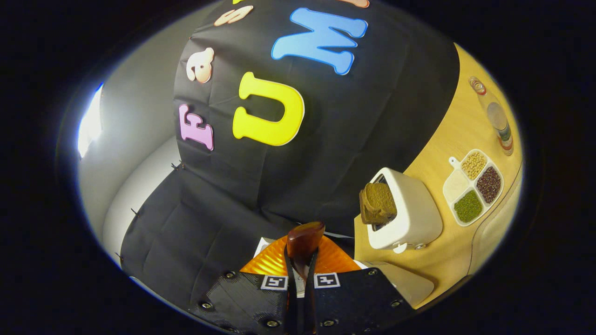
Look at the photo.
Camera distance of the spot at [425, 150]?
37.8cm
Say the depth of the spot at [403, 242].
20.9cm
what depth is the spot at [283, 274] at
7.2cm
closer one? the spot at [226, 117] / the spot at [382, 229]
the spot at [382, 229]
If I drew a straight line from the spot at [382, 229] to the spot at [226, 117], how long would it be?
73.2cm
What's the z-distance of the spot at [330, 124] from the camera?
50.1cm
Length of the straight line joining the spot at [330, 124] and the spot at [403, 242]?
46.2cm
